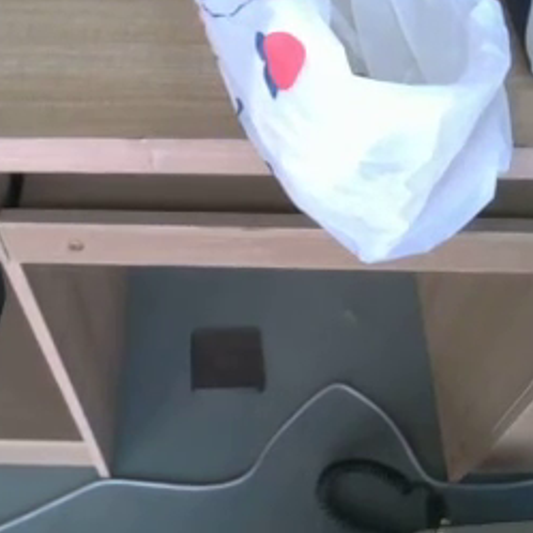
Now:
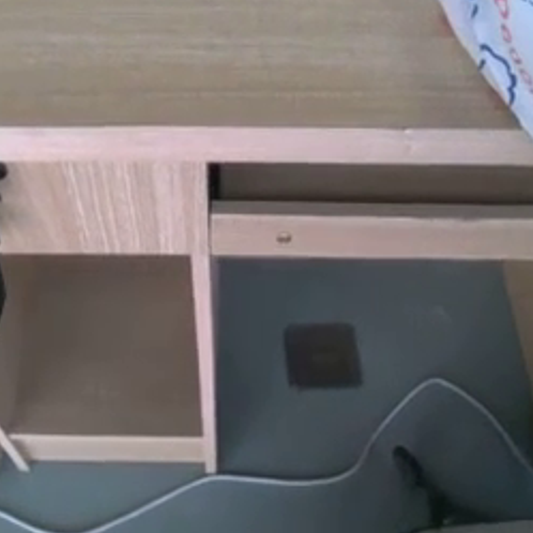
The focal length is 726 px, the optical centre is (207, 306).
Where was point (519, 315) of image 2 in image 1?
[426, 321]
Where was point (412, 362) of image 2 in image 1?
[316, 368]
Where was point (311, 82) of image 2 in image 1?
[63, 91]
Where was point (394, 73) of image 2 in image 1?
[148, 83]
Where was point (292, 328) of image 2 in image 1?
[199, 333]
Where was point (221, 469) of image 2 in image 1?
[114, 473]
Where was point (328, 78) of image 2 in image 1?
[81, 87]
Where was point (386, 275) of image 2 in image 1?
[298, 279]
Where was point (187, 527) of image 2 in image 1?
[77, 531]
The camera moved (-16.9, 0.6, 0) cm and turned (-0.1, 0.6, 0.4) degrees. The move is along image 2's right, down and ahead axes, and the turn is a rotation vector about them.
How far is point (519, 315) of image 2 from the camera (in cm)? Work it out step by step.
Same point in image 1: (426, 321)
Lens distortion: small
Corrected for the turn = (426, 321) rotated by (0.1, -0.6, -0.4) degrees = (418, 318)
Disparity in x = 418 − 519 = -101 px
Pixels from centre = 418 − 207 = 211 px
Depth = (focal length × move right − pixels from centre × move ahead) ÷ disparity = (726 × (-16.9) − 211 × 0) ÷ (-101) = (-12269.4 − 0) ÷ (-101) = -12269.4 ÷ (-101) = 121.5 cm
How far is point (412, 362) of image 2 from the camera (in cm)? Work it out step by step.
Same point in image 1: (316, 368)
Lens distortion: small
Corrected for the turn = (316, 368) rotated by (0.1, -0.6, -0.4) degrees = (309, 366)
Disparity in x = 309 − 412 = -103 px
Pixels from centre = 309 − 207 = 102 px
Depth = (focal length × move right − pixels from centre × move ahead) ÷ disparity = (726 × (-16.9) − 102 × 0) ÷ (-103) = (-12269.4 − 0) ÷ (-103) = -12269.4 ÷ (-103) = 119.1 cm
